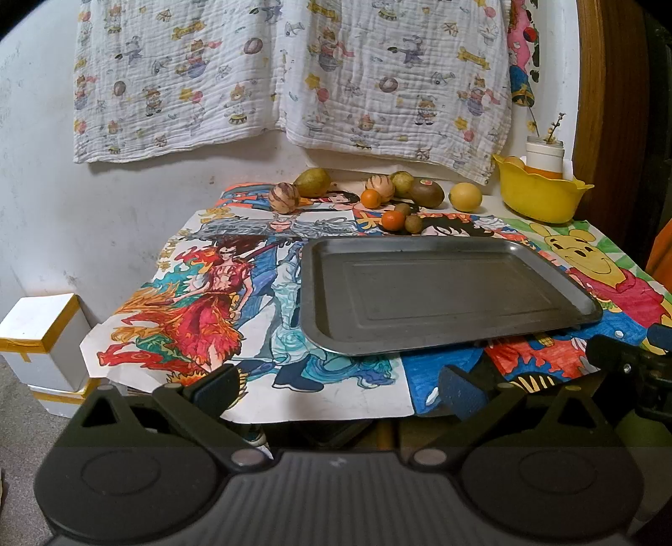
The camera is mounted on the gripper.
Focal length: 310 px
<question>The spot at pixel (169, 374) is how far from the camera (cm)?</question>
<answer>18.8 cm</answer>
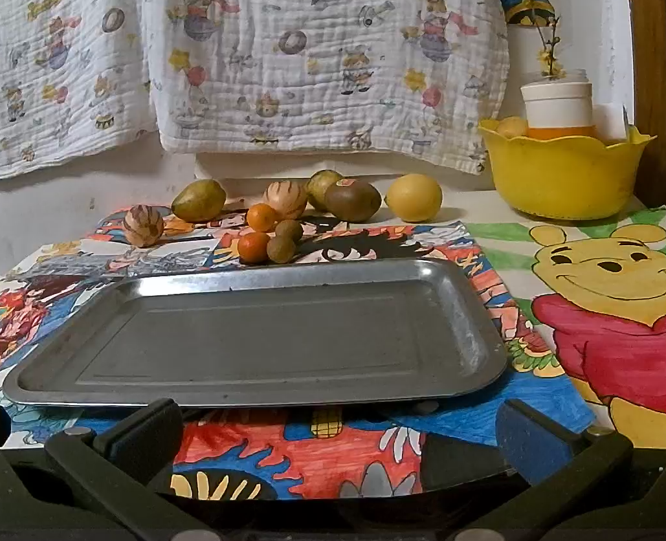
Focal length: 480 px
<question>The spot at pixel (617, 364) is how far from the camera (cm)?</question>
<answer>24.8 cm</answer>
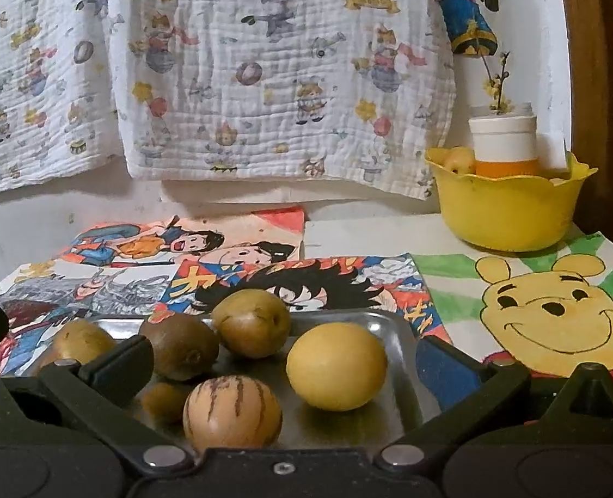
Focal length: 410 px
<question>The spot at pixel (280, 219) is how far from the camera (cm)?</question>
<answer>59.6 cm</answer>
